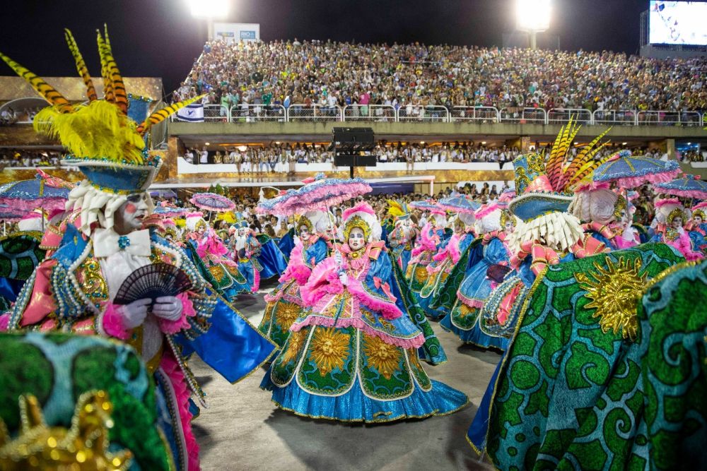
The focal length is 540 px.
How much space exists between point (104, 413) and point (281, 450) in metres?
3.33

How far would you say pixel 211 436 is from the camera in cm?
446

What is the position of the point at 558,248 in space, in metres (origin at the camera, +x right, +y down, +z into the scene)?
(1.37, 0.09, 3.64)

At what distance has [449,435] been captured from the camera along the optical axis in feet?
14.3

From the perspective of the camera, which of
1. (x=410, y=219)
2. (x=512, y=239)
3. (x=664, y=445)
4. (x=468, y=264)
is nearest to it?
(x=664, y=445)

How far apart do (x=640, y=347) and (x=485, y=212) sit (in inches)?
240

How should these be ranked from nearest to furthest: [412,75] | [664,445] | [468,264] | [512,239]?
[664,445] < [512,239] < [468,264] < [412,75]

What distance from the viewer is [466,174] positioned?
2298 cm

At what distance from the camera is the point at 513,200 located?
150 inches

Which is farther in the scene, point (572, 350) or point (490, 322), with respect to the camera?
point (490, 322)

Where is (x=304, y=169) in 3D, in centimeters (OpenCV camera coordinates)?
(-195, -261, 2153)

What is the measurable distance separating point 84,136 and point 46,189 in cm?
296

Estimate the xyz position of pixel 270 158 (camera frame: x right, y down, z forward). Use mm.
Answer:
(-3254, -3019, 21266)

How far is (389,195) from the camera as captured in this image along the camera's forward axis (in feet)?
69.8

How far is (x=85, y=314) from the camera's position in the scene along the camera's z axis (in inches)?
104

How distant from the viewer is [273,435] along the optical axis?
14.6ft

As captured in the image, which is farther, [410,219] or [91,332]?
[410,219]

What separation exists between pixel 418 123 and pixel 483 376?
56.3 feet

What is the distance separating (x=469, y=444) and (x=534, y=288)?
2031 millimetres

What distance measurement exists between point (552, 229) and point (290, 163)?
1839cm

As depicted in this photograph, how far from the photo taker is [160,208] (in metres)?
10.1

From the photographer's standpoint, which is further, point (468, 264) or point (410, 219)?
point (410, 219)

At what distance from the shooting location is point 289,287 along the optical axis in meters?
6.57
